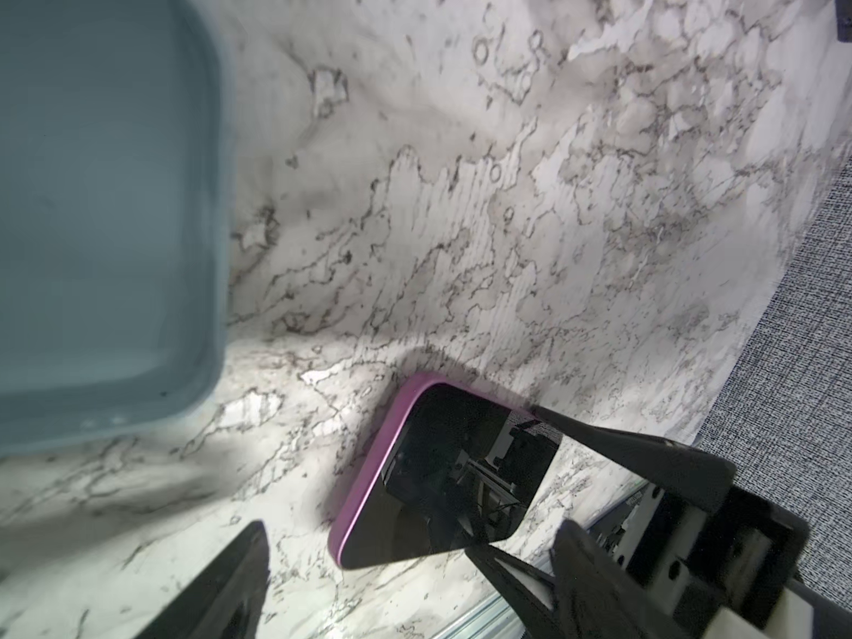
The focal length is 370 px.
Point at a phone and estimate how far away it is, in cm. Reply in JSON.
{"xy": [460, 454], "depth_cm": 15.1}
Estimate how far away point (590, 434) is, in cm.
17.0
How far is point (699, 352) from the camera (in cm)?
37.9
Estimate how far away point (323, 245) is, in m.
0.092
